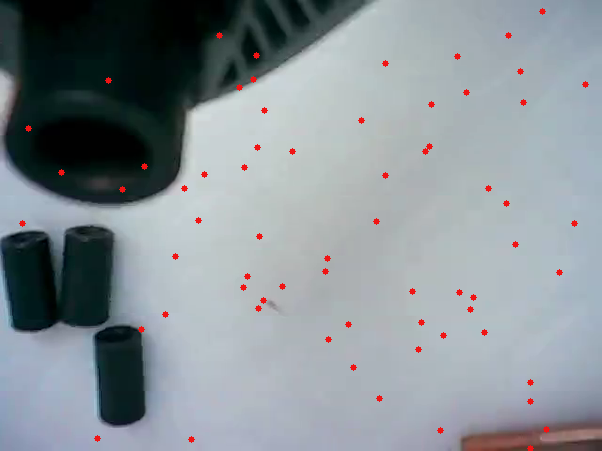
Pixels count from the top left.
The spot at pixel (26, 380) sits 28 centimeters from the camera.
